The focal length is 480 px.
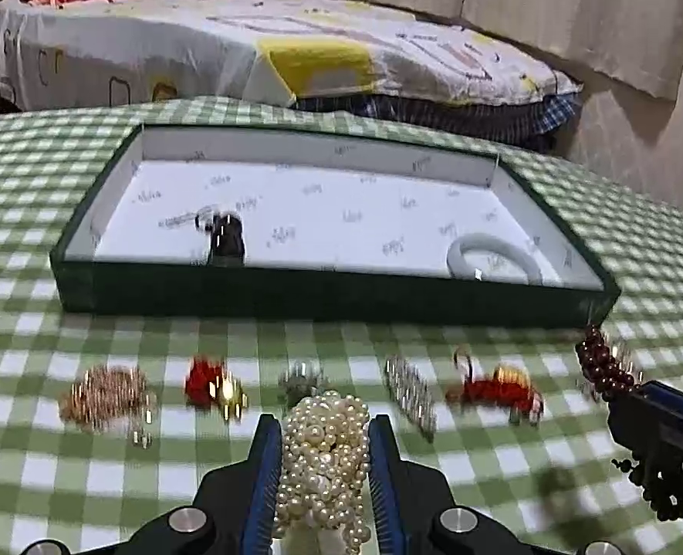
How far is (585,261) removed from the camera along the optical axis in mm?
305

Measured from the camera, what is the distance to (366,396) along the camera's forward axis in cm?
21.1

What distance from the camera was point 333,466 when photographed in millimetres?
114

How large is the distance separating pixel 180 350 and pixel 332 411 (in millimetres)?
115

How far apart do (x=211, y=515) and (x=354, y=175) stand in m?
0.362

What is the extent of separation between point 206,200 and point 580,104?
5.640 ft

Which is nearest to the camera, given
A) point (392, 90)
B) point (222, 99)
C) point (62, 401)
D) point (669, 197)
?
point (62, 401)

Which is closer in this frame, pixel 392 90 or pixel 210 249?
pixel 210 249

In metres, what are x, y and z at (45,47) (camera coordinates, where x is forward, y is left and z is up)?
(1.051, 0.833, 0.679)

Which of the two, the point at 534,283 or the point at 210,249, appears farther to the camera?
the point at 210,249

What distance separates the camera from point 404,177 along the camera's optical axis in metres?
0.424

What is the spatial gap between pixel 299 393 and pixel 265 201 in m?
0.180

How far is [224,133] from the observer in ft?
1.250

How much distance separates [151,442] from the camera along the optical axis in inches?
6.73

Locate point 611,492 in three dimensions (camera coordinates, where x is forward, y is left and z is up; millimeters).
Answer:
(182, -130, -99)

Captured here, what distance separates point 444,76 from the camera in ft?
2.985

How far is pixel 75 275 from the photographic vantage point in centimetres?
20.5

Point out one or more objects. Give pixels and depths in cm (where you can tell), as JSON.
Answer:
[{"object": "white bangle", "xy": [492, 259]}, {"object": "bunched white pearl necklace", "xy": [322, 479]}, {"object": "silver ring", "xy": [301, 383]}, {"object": "bed", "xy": [249, 39], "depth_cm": 60.0}, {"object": "gold chain", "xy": [106, 402]}, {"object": "green tray", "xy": [326, 302], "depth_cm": 23.9}]
